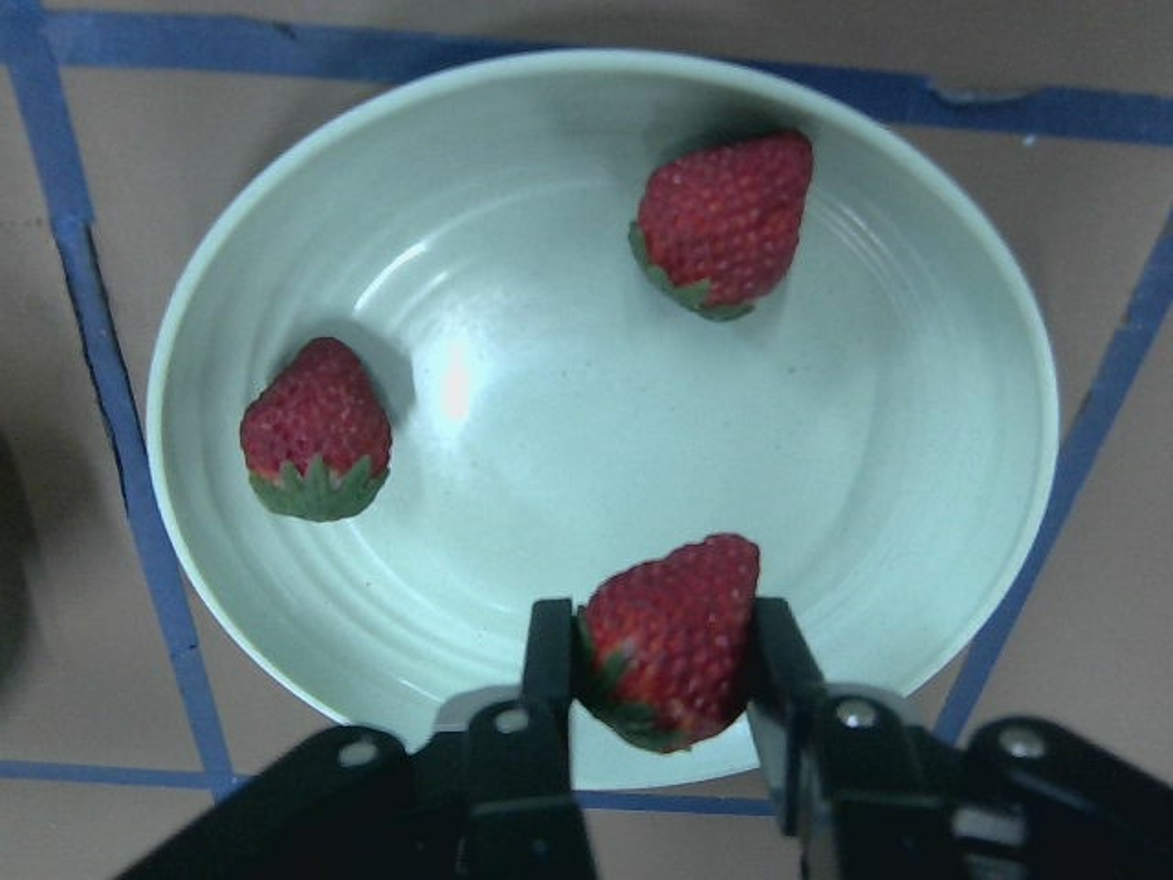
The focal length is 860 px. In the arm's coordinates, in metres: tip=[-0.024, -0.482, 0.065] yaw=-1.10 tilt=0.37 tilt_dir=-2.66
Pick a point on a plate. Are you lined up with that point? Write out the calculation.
Plate: at (862, 426)
Where the gripper would land: (662, 644)
Error right in the image ≈ 0.049 m
Error up in the image ≈ 0.011 m
Image right, in the arm's axes = (cos(yaw), sin(yaw)) = (cos(-1.10), sin(-1.10)) = (0.454, -0.891)
Image up, in the arm's axes = (-sin(yaw), cos(yaw)) = (0.891, 0.454)
Move = error right × image right + error up × image up = 0.049 × (0.454, -0.891) + 0.011 × (0.891, 0.454) = (0.032, -0.039) m
New position = tip + move = (-0.024, -0.482) + (0.032, -0.039) = (0.008, -0.521) m
Distance to move = √(0.032² + (-0.039)²) = 0.050 m
Lined up (within 0.02 m)? 0.050 ≥ 0.02, so no
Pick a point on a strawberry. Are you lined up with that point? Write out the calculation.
Strawberry: at (316, 431)
Where the gripper would land: (662, 644)
Error right in the image ≈ -0.069 m
Error up in the image ≈ 0.027 m
Image right, in the arm's axes = (cos(yaw), sin(yaw)) = (cos(-1.10), sin(-1.10)) = (0.454, -0.891)
Image up, in the arm's axes = (-sin(yaw), cos(yaw)) = (0.891, 0.454)
Move = error right × image right + error up × image up = -0.069 × (0.454, -0.891) + 0.027 × (0.891, 0.454) = (-0.007, 0.074) m
New position = tip + move = (-0.024, -0.482) + (-0.007, 0.074) = (-0.031, -0.408) m
Distance to move = √((-0.007)² + 0.074²) = 0.074 m
Lined up (within 0.02 m)? 0.074 ≥ 0.02, so no
